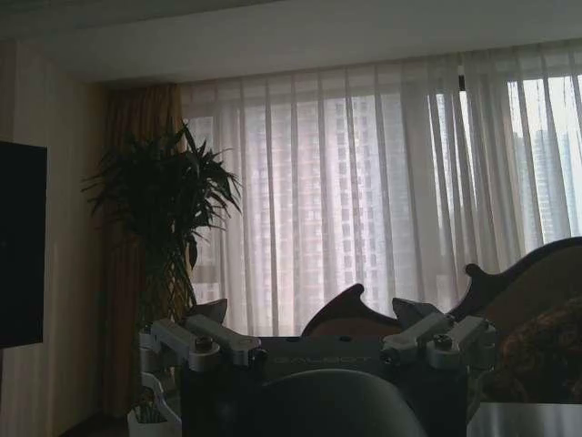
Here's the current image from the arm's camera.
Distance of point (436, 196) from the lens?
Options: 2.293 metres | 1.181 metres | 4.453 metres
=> 2.293 metres
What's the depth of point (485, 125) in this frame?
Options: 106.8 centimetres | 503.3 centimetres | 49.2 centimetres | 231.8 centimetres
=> 231.8 centimetres
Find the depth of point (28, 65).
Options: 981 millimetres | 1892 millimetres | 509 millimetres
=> 1892 millimetres
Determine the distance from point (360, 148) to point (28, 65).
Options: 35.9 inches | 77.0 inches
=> 77.0 inches
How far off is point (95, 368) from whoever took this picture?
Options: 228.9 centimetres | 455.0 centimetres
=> 228.9 centimetres
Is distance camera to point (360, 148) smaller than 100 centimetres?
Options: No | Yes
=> No
